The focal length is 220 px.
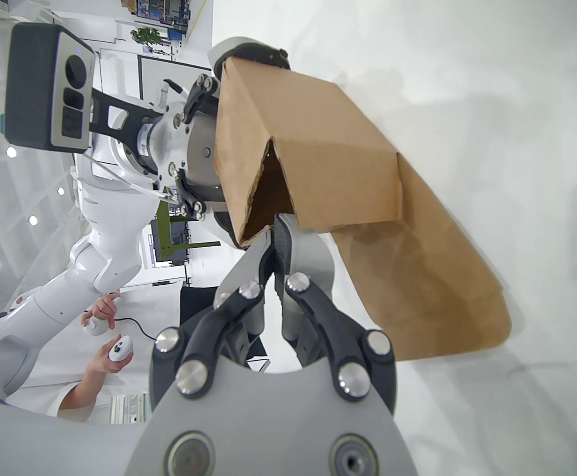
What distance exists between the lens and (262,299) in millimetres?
81

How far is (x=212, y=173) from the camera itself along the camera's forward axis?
0.182m

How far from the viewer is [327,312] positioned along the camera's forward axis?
7.2 centimetres

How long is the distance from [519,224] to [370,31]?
13.1 centimetres

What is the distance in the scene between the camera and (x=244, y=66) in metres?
0.117

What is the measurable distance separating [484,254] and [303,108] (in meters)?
0.108

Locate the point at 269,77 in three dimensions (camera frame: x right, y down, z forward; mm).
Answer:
(-9, -84, 118)

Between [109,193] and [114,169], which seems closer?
[114,169]

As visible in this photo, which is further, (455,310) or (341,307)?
(341,307)

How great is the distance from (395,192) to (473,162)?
0.122 ft

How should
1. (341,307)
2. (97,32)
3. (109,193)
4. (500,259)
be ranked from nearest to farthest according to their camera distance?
(500,259) < (341,307) < (109,193) < (97,32)

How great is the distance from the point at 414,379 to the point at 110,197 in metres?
0.387

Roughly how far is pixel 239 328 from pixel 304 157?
0.243ft

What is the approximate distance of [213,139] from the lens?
0.173 m

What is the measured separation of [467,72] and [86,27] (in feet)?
22.757

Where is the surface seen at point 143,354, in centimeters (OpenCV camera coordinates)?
(-46.8, 42.0, 66.3)

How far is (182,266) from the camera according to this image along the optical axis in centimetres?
484.8

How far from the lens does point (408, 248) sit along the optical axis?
116mm

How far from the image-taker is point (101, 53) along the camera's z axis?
432.8 centimetres

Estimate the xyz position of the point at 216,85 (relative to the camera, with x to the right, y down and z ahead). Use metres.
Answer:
(-0.046, -0.093, 0.138)

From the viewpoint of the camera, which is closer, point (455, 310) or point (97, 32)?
point (455, 310)

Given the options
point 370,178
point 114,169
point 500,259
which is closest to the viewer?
point 500,259

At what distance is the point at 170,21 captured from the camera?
10.950 feet
